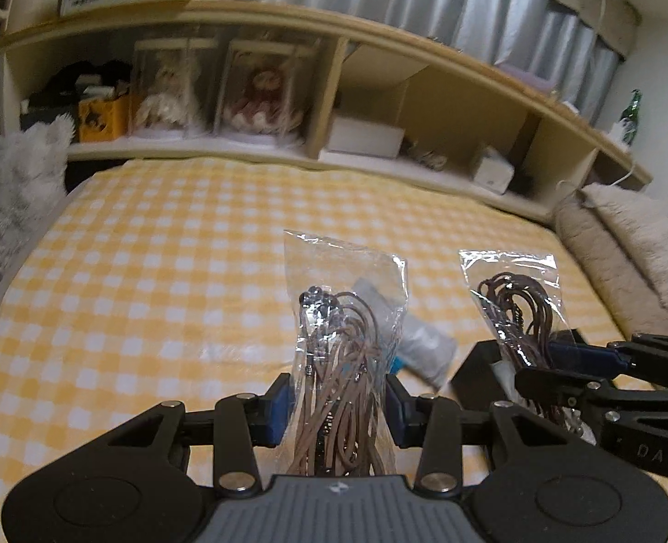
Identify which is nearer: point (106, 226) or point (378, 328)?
point (378, 328)

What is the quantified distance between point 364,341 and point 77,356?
0.268m

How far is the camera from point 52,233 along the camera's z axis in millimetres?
339

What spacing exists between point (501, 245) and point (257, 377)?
541 mm

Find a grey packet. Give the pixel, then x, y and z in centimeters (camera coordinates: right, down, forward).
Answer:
[424,339], at (9.9, 7.3, 36.1)

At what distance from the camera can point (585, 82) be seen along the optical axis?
83.2cm

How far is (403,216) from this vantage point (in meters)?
0.594

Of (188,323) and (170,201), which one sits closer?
(188,323)

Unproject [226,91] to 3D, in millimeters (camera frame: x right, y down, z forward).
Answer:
(-221, -380, 618)

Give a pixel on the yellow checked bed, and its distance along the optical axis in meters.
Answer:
[155,261], 0.363 meters

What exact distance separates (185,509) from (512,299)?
0.203m

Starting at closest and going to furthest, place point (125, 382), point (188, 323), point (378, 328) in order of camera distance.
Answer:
point (378, 328), point (125, 382), point (188, 323)

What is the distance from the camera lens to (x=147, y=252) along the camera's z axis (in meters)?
0.369

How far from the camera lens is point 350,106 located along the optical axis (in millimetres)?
820

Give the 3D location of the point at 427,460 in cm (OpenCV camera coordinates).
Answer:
(2.1, 4.2, 6.7)

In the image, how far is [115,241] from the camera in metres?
0.366

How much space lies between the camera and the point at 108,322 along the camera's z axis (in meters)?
0.281

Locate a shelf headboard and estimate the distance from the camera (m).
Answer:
(325, 97), 0.564 m

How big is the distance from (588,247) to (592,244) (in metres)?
0.013

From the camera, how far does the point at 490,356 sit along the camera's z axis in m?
0.312
